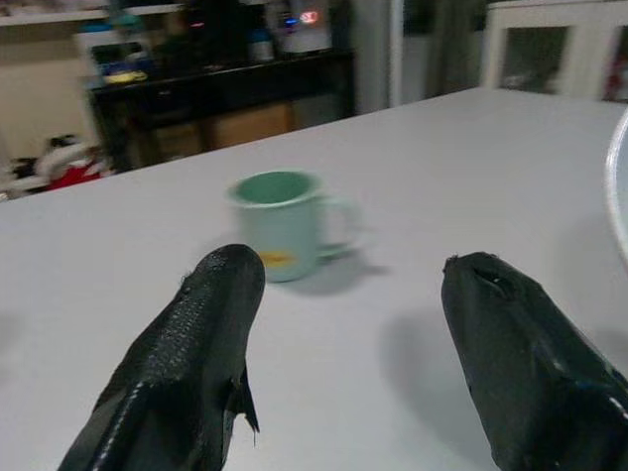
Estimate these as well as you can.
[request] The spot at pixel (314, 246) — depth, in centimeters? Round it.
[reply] 34 centimeters
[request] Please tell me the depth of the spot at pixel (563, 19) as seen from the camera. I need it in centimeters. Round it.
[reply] 109 centimeters
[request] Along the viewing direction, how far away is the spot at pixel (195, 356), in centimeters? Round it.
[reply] 6 centimeters
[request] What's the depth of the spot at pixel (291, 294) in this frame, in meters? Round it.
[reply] 0.34 meters
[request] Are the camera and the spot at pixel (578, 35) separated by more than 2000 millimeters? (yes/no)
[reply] No
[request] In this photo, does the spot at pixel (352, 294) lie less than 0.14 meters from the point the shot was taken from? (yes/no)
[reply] No
